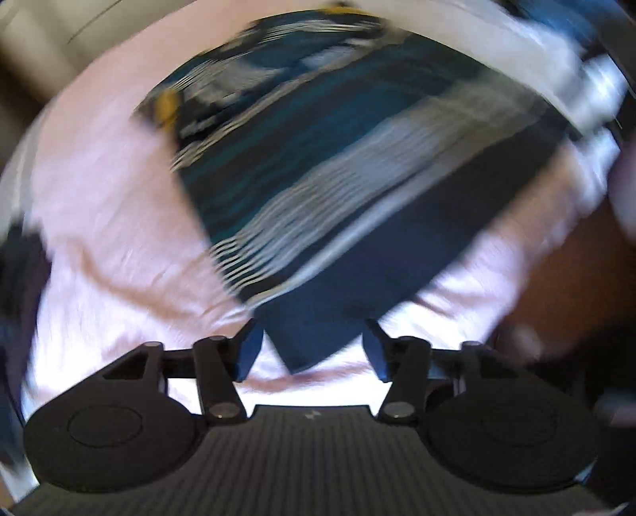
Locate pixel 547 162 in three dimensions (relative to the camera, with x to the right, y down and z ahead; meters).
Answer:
(0.280, -0.125, 0.267)

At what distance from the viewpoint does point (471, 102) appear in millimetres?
305

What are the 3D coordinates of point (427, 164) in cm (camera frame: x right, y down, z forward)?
(11.3, -10.6, 28.5)

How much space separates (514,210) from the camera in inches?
10.24

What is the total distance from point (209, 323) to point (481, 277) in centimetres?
27.8

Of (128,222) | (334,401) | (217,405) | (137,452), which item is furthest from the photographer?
(128,222)

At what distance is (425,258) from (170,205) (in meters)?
0.322

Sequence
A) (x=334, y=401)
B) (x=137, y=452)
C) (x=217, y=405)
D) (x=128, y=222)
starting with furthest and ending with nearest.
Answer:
(x=128, y=222) → (x=334, y=401) → (x=217, y=405) → (x=137, y=452)

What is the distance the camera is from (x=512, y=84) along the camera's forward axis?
12.10 inches

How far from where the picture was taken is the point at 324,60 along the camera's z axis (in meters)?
0.385

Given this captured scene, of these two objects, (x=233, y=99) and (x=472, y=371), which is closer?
(x=472, y=371)

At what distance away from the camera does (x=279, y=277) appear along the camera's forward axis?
0.280m

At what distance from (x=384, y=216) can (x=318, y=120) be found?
0.523ft

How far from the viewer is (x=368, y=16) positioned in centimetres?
42.3

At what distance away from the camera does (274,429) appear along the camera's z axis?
56mm

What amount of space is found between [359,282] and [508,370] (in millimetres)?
194

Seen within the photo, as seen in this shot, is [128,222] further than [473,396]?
Yes

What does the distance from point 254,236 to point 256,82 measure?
276 mm

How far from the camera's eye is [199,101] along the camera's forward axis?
1.338 ft

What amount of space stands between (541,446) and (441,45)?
0.531 metres

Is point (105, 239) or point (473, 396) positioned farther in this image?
point (105, 239)

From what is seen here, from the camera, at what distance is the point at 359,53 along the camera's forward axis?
0.375m

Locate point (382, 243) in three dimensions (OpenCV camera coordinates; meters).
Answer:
(0.058, -0.020, 0.269)
